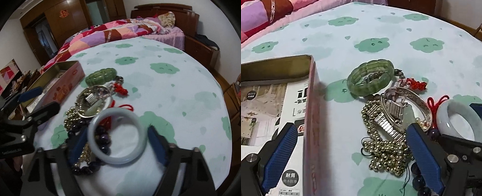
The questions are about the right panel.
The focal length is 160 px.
> So which is further, the counter at column 402, row 37 or the open tin at column 253, row 110?
counter
> What's the extra depth of point column 305, row 9 beyond point column 337, row 39, in millimeters? Just the number.
538
> How distant is the counter at column 402, row 37 from the open tin at column 253, row 110, in millimeters? Just the number.
290
> Estimate the camera's range to point column 410, row 49. Measure in millimeters. Just the number.
270
> Verify: point column 435, row 6 has smaller depth from the camera than point column 457, row 103. Write 1 for yes and 0 for no.
0
> Judge whether point column 264, row 13 lies more than 1000 mm away from the camera. Write 1 for yes and 0 for no.
0
> distance camera point column 405, row 117
Measure in millimeters. Just the number.
176
